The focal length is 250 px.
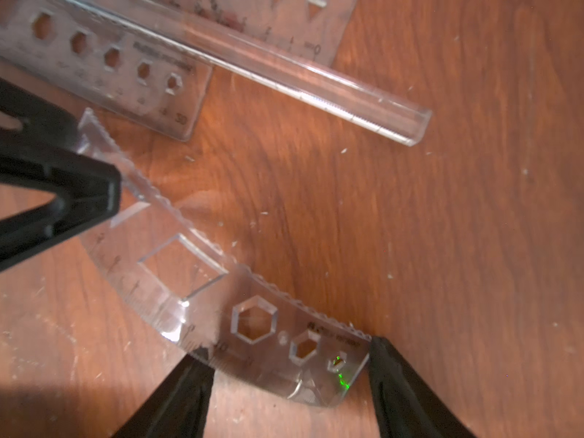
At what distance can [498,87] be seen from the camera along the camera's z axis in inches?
3.38

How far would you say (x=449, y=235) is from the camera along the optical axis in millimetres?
91

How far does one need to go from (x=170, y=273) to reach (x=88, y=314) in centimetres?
4.5

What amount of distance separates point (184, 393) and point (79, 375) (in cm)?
7.7

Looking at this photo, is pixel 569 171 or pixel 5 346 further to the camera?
pixel 5 346

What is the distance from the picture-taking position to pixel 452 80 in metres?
0.087

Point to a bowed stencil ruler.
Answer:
(142, 284)

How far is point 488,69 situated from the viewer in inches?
3.37

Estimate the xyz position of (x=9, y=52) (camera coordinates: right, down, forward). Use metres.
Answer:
(-0.119, -0.065, 0.103)

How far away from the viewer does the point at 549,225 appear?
87mm

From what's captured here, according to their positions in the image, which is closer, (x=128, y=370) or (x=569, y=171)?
(x=569, y=171)

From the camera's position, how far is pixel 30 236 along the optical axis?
67mm

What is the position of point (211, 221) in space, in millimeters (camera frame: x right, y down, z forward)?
(-32, 1, 99)

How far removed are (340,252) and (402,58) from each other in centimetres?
7.0

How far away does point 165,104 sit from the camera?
3.86 inches

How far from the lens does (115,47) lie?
99 millimetres

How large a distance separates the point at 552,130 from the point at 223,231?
0.409 ft

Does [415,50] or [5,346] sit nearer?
[415,50]
